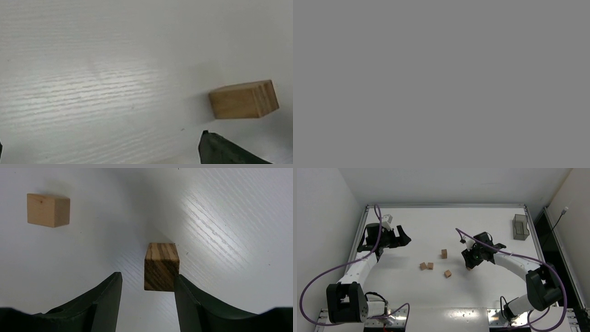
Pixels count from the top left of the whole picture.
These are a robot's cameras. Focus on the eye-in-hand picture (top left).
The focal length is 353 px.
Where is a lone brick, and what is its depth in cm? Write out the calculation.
Pixel: (244, 100)
Endpoints: (211, 106), (276, 97)
Apparent size = √((276 − 211)² + (106 − 97)²) = 66 px
Real size ≈ 6.4 cm
Depth = focal length × real size ÷ apparent size = 353 × 6.4 ÷ 66 = 34.2 cm
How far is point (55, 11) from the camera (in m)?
0.306
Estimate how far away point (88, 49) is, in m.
0.316
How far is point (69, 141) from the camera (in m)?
0.303
